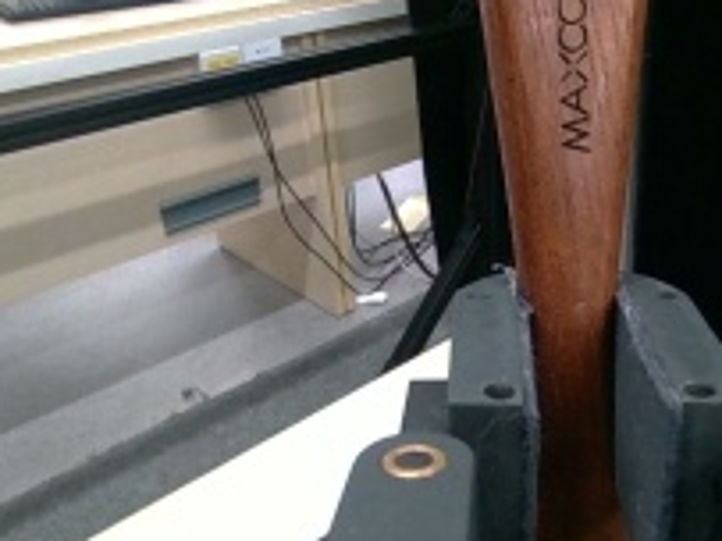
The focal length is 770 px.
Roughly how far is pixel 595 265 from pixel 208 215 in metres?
1.53

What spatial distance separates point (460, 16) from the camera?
1398mm

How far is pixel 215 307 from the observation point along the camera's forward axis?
1945mm

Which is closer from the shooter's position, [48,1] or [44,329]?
[48,1]

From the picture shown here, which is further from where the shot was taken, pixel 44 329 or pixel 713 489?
pixel 44 329

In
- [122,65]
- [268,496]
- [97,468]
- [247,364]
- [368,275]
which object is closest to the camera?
[268,496]

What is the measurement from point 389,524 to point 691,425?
0.03m

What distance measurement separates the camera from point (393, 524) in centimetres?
6.1

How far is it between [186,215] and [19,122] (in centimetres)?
54.8

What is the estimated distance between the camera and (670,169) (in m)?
1.11

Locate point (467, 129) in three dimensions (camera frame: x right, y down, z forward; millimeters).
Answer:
(220, -285, 1569)

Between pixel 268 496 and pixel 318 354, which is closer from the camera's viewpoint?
pixel 268 496

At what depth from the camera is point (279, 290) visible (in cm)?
199.7

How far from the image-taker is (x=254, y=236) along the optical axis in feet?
6.67

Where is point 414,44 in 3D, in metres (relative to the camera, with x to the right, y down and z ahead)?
(0.096, -0.389, 1.347)

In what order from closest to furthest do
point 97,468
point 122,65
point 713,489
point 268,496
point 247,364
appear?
point 713,489 < point 268,496 < point 122,65 < point 97,468 < point 247,364

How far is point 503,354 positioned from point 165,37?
1.39m

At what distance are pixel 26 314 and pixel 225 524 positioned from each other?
164.8cm

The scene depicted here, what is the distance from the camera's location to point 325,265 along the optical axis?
180.3cm

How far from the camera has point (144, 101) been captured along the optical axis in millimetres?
1099

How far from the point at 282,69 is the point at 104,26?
0.39 m

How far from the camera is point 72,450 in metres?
1.53

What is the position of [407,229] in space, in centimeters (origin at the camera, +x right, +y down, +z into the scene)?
(12.8, -10.6, 204.9)
